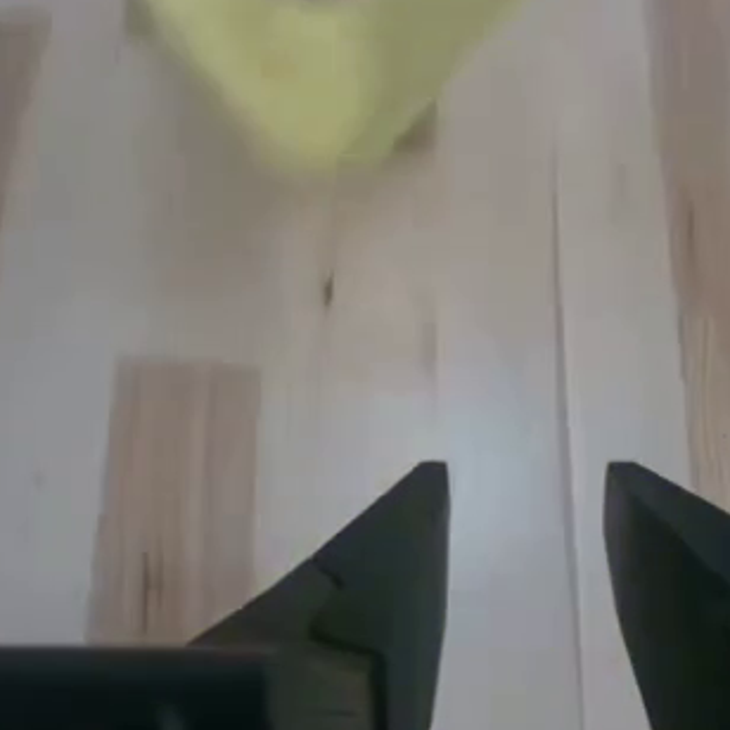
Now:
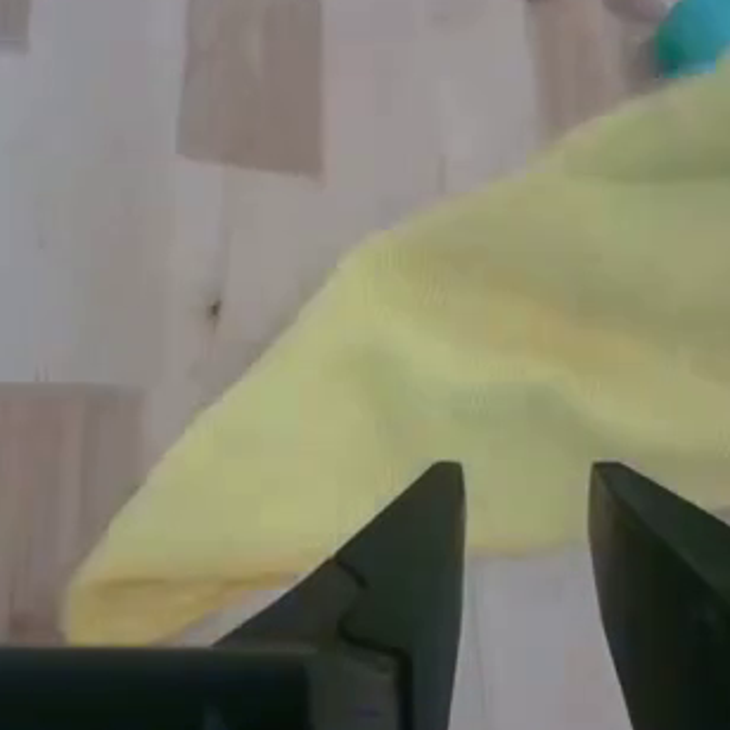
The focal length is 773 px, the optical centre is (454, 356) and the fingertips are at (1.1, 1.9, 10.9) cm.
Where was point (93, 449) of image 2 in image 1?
[217, 421]
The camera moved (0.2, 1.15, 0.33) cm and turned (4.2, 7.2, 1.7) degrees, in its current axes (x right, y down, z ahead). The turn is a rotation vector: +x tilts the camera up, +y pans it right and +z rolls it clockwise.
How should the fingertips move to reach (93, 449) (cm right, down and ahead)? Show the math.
Same point in image 1: (217, 421)
Lens distortion: small
Without the rotation = (217, 421) rotated by (-4.2, -7.2, -1.7) degrees = (106, 492)
Shift in y = 492 − 449 = 43 px
Pixels from centre = 492 − 356 = 136 px
Depth = (focal length × move down − pixels from centre × move ahead) ÷ shift = (773 × 1.15 − 136 × 0.33) ÷ 43 = (888.95 − 44.88) ÷ 43 = 844.07 ÷ 43 = 19.6 cm
Right of the camera = (x − centre x) × depth ÷ focal length = (93 − 454) × 19.6 ÷ 773 = -9.2 cm
Down from the camera = (y − centre y) × depth ÷ focal length = (449 − 356) × 19.6 ÷ 773 = 2.4 cm
Offset = (right, down, depth) − fingertips = (-9.2, 2.4, 19.6) − (1.1, 1.9, 10.9) = (-10.3, 0.5, 8.7) cm
Between the fingers? no
